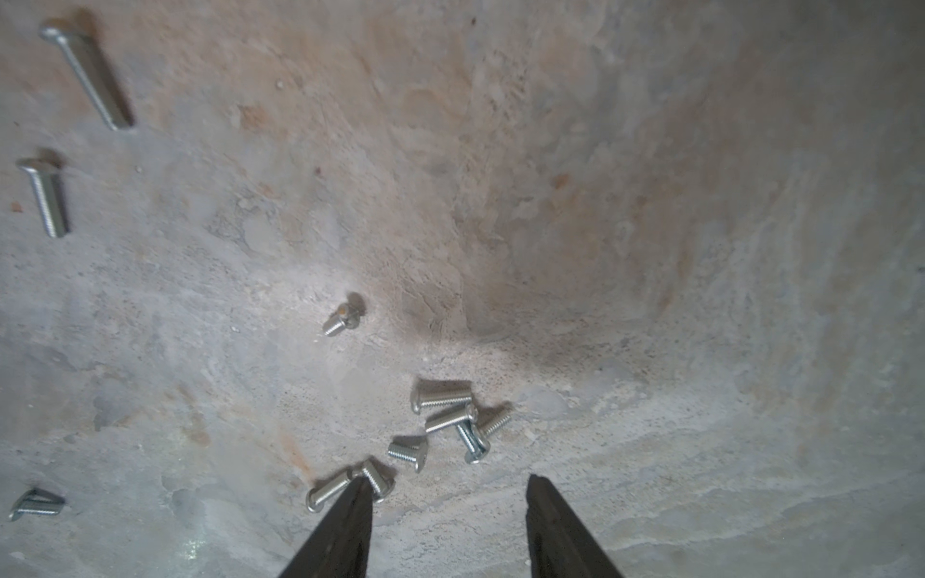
**Question:** For the fingertips to meet the screw seen at (319, 494), what sideways, vertical and forward/back shift is required? A rough figure will do.
**Answer:** 6cm to the left, 5cm down, 3cm forward

